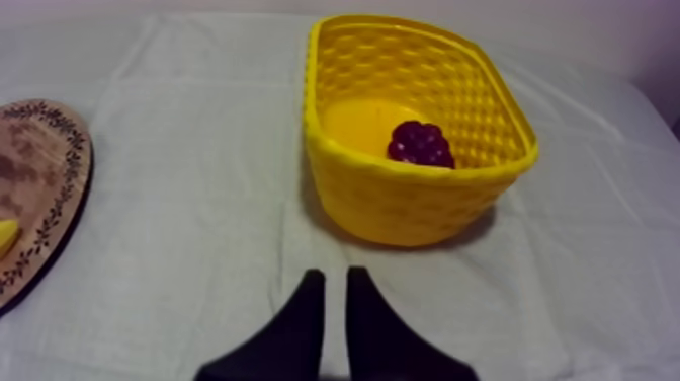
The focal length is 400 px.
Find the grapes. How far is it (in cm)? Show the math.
Position in the image: (422, 144)
Edges: (392, 138), (449, 148)
Apparent size = √((449 - 392)² + (148 - 138)²) = 58 px
True size ≈ 5.1 cm
Distance = focal length × true size / apparent size = 400 × 5.1 / 58 = 35.2 cm
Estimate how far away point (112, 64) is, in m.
0.432
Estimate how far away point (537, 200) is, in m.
0.387
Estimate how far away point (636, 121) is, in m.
0.558
